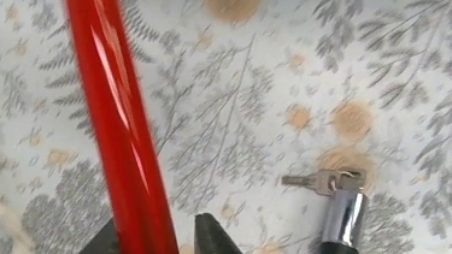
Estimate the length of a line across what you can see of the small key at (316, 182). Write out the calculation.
Physical span ≈ 4.2 cm
Edge pixels: (281, 182), (340, 182)
Apparent span = 340 − 281 = 59 px
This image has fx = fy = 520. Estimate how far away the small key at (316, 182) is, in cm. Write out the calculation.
Depth = focal length × physical span / apparent span = 520 × 4.2 / 59 = 37.0 cm
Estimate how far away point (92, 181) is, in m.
0.406
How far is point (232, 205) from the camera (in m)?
0.380
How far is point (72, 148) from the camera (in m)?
0.417
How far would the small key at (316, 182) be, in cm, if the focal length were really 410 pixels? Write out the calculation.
Depth = focal length × physical span / apparent span = 410 × 4.2 / 59 = 29.2 cm
